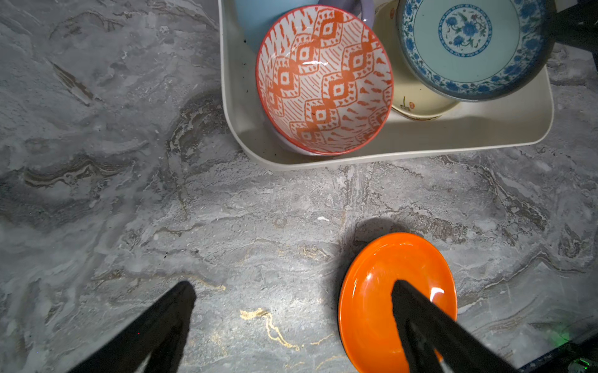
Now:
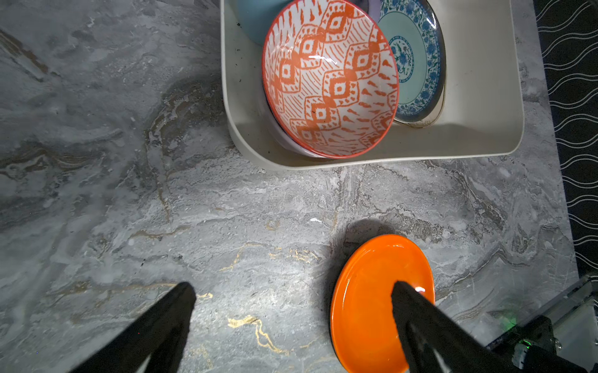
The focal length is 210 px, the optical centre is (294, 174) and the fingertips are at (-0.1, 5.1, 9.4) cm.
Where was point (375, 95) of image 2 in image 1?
[371, 92]
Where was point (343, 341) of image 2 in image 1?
[352, 339]
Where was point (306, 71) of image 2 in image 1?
[304, 76]
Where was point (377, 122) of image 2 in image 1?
[373, 119]
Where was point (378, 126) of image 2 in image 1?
[374, 122]
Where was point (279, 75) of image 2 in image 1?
[278, 83]
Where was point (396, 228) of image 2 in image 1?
[411, 228]
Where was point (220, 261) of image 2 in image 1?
[232, 256]
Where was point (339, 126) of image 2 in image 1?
[338, 126]
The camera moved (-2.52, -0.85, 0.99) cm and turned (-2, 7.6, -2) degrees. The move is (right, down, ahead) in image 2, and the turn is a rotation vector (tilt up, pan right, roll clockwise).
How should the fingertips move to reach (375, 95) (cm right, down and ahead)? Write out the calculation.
Match in image 1: (371, 92)
Lens distortion: small
With the camera's turn undone = (371, 92) rotated by (2, -7.6, 2) degrees = (344, 89)
Disparity in x = 344 − 375 = -31 px
Pixels from centre = 344 − 294 = 50 px
Depth = (focal length × move right − pixels from centre × move ahead) / disparity = (210 × (-2.52) − 50 × 0.99) / (-31) = (-529.2 − 49.5) / (-31) = -578.7 / (-31) = 18.7 cm
Right of the camera ≈ 7.2 cm
Down from the camera ≈ -6.6 cm
Offset = (right, down, depth) − fingertips = (7.2, -6.6, 18.7) − (-0.1, 5.1, 9.4) = (7.3, -11.7, 9.3) cm
Between the fingers? no
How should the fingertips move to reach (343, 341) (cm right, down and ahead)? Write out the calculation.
Match in image 1: (352, 339)
Lens distortion: small
With the camera's turn undone = (352, 339) rotated by (2, -7.6, 2) degrees = (317, 325)
Disparity in x = 317 − 343 = -26 px
Pixels from centre = 317 − 294 = 23 px
Depth = (focal length × move right − pixels from centre × move ahead) / disparity = (210 × (-2.52) − 23 × 0.99) / (-26) = (-529.2 − 22.77) / (-26) = -551.97 / (-26) = 21.2 cm
Right of the camera ≈ 5.0 cm
Down from the camera ≈ 15.9 cm
Offset = (right, down, depth) − fingertips = (5.0, 15.9, 21.2) − (-0.1, 5.1, 9.4) = (5.1, 10.8, 11.8) cm
Between the fingers? no
